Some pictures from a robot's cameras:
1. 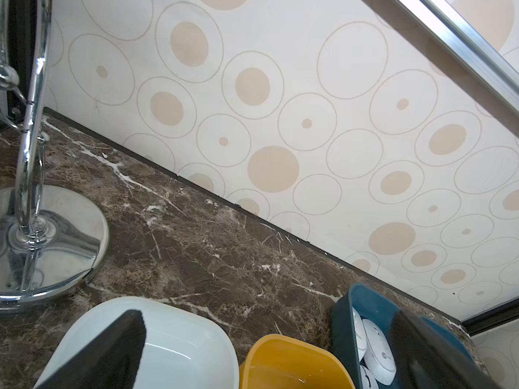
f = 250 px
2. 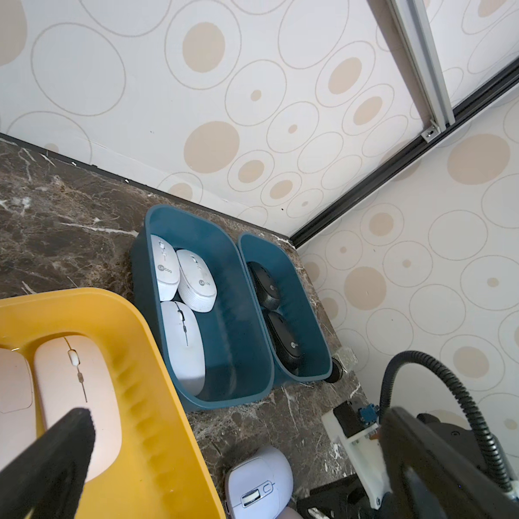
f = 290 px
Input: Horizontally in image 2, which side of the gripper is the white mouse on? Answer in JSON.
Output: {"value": "left"}
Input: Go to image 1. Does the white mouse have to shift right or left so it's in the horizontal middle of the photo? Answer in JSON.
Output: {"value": "left"}
